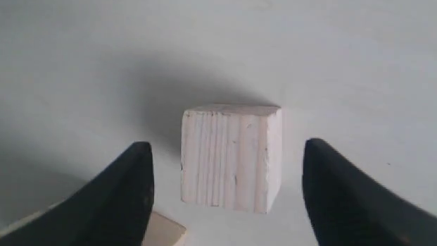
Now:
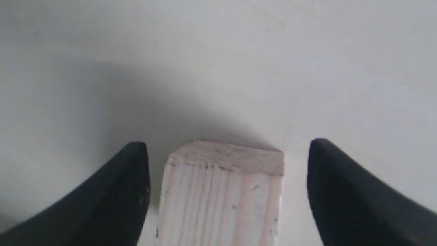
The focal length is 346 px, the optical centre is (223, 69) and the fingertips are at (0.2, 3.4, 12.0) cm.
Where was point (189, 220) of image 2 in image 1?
[203, 155]
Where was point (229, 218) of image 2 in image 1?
[231, 150]
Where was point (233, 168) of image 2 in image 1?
[231, 113]
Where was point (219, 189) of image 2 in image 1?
[222, 130]
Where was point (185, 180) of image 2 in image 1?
[198, 126]
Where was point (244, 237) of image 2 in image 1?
[244, 163]
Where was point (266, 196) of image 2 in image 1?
[257, 131]
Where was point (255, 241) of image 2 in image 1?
[252, 166]
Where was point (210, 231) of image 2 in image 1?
[218, 162]
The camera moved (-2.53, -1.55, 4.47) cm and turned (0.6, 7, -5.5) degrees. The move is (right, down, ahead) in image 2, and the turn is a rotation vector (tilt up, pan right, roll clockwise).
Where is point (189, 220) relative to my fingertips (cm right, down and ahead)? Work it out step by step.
Match in image 1: (203, 155)
Lens distortion: small
With the camera's turn undone = (203, 155) rotated by (-0.6, -7, 5.5) degrees = (151, 156)
Disparity in y = 156 - 220 = -64 px
Pixels from centre = 156 - 69 = 87 px
Depth = (focal length * move down - pixels from centre * move ahead) / disparity = (346 * (-1.55) - 87 * 4.47) / (-64) = (-536.3 - 388.89) / (-64) = -925.19 / (-64) = 14.5 cm
Right of the camera = (x - centre x) * depth / focal length = (189 - 223) * 14.5 / 346 = -1.4 cm
Down from the camera = (y - centre y) * depth / focal length = (220 - 69) * 14.5 / 346 = 6.3 cm
Offset = (right, down, depth) - fingertips = (-1.4, 6.3, 14.5) - (0.2, 3.4, 12.0) = (-1.6, 2.9, 2.5) cm
Would the fingertips close on that exact spot? no
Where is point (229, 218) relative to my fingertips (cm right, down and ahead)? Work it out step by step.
Match in image 1: (231, 150)
Lens distortion: small
With the camera's turn undone = (231, 150) rotated by (-0.6, -7, 5.5) degrees = (181, 153)
Disparity in y = 153 - 218 = -65 px
Pixels from centre = 153 - 69 = 84 px
Depth = (focal length * move down - pixels from centre * move ahead) / disparity = (346 * (-1.55) - 84 * 4.47) / (-65) = (-536.3 - 375.48) / (-65) = -911.78 / (-65) = 14.0 cm
Right of the camera = (x - centre x) * depth / focal length = (229 - 223) * 14.0 / 346 = 0.2 cm
Down from the camera = (y - centre y) * depth / focal length = (218 - 69) * 14.0 / 346 = 6.0 cm
Offset = (right, down, depth) - fingertips = (0.2, 6.0, 14.0) - (0.2, 3.4, 12.0) = (0.0, 2.6, 2.0) cm
Would the fingertips close on that exact spot? no
